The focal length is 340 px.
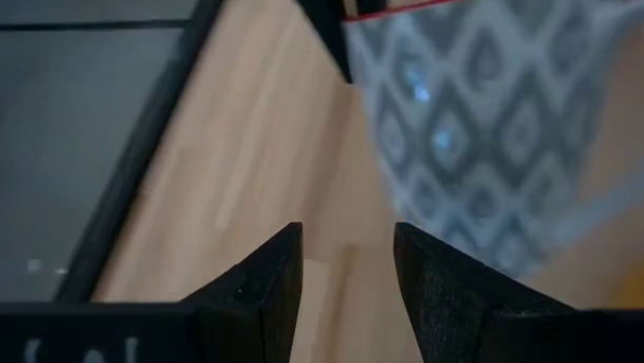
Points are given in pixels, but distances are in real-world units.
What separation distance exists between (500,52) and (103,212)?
519mm

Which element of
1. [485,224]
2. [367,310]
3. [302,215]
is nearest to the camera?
[485,224]

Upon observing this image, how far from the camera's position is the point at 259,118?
48.1 centimetres

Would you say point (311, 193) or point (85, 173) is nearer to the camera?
point (311, 193)

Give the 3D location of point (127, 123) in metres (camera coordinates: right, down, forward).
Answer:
(-1.117, -0.333, 1.966)

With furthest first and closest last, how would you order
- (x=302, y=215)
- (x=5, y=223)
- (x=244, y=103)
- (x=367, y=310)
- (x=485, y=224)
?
(x=5, y=223), (x=244, y=103), (x=302, y=215), (x=367, y=310), (x=485, y=224)

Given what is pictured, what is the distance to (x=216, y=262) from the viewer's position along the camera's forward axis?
15.98 inches

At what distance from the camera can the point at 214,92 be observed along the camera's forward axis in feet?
1.714

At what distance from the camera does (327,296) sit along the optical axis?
0.361 metres

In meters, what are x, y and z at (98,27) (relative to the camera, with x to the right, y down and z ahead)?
(-1.611, -1.111, 2.448)

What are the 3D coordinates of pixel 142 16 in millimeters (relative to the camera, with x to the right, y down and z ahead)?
(-1247, -1147, 2368)

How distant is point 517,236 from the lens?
120 millimetres

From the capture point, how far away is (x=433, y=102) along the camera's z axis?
0.106 metres

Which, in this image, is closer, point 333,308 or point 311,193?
point 333,308

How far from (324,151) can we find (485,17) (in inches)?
13.69

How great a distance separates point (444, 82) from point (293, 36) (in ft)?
1.570

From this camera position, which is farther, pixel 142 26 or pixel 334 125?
pixel 142 26

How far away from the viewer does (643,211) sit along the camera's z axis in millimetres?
321

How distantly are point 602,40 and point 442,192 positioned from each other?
0.197 ft

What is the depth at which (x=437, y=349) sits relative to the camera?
0.256 ft

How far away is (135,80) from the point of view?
2.104 meters

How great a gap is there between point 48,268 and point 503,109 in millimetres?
2153
